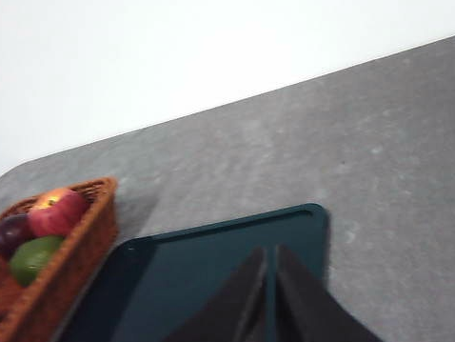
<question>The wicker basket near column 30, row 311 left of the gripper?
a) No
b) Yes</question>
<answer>b</answer>
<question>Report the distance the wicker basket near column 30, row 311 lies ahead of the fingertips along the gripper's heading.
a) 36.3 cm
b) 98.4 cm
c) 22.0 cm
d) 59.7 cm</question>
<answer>c</answer>
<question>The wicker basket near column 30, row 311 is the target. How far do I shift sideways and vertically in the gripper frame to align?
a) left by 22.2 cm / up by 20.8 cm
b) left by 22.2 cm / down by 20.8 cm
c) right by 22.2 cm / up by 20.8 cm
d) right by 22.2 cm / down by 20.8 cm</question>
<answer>b</answer>
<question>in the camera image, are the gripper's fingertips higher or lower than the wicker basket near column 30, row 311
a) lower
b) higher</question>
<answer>b</answer>
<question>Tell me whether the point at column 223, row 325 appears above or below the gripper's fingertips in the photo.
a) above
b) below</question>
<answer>b</answer>
